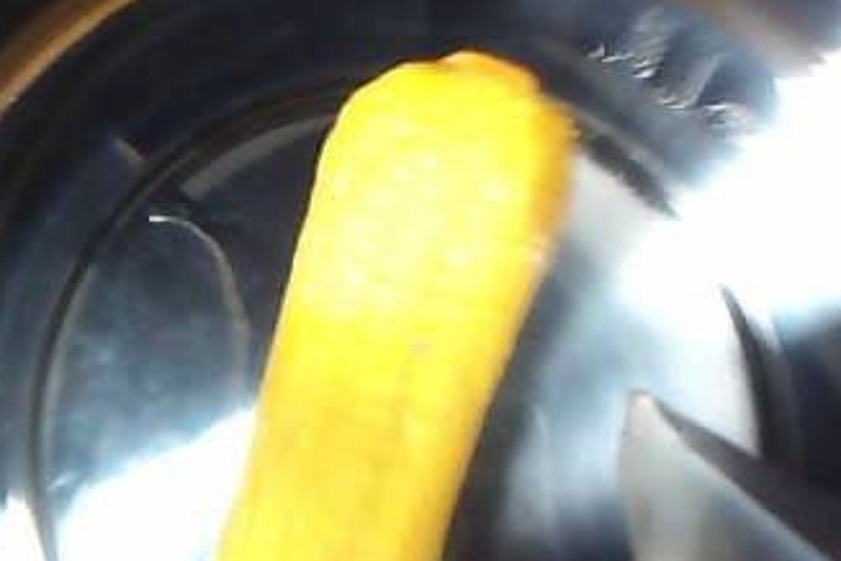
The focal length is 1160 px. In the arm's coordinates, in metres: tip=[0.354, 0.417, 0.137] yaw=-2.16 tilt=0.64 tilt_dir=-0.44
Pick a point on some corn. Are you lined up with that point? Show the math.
Corn: at (387, 407)
Spot straight below the gripper: (313, 437)
Offset right in the picture ≈ 0.011 m
Offset up in the picture ≈ 0.004 m
Picture right, in the arm's axes = (cos(yaw), sin(yaw)) = (cos(-2.16), sin(-2.16)) = (-0.556, -0.831)
Picture up, in the arm's axes = (-sin(yaw), cos(yaw)) = (0.831, -0.556)
Move = offset right × picture right + offset up × picture up = 0.011 × (-0.556, -0.831) + 0.004 × (0.831, -0.556) = (-0.003, -0.011) m
Target = tip + move = (0.354, 0.417) + (-0.003, -0.011) = (0.351, 0.406) m
Length of the move = √((-0.003)² + (-0.011)²) = 0.011 m
Lined up (within 0.02 m)? 0.011 < 0.02, so yes
